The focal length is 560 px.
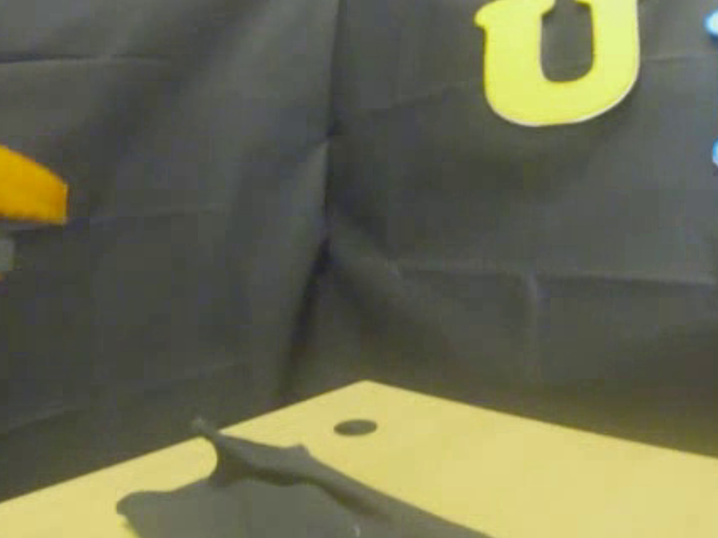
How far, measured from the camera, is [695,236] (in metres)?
0.584

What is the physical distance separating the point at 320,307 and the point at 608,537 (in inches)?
35.74

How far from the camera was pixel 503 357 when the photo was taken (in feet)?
2.630

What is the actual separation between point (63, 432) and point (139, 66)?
0.843m

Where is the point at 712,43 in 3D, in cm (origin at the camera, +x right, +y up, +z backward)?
(43.2, 38.7, -57.2)

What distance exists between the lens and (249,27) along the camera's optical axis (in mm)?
1143

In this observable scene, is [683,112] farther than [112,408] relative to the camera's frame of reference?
No

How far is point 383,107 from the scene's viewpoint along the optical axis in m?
1.059

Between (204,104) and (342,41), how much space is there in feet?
1.151

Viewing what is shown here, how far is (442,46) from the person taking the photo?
95.1 cm

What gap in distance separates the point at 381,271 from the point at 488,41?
518mm

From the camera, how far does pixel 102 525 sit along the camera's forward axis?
1.423 ft

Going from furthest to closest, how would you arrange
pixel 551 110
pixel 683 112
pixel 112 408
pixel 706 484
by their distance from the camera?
pixel 112 408
pixel 551 110
pixel 683 112
pixel 706 484

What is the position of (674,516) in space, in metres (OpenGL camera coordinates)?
(0.246, -0.221, -0.333)

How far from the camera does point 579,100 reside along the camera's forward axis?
0.727 m

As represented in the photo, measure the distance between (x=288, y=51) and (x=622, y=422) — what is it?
3.674 feet

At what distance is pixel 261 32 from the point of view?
1.154 meters

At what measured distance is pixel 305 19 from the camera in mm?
1191

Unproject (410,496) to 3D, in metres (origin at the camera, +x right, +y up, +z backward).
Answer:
(0.038, -0.226, -0.438)

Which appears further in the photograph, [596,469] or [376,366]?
[376,366]

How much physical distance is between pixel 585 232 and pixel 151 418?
0.916 meters

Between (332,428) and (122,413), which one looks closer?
(332,428)

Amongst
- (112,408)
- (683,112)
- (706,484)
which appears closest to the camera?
(706,484)
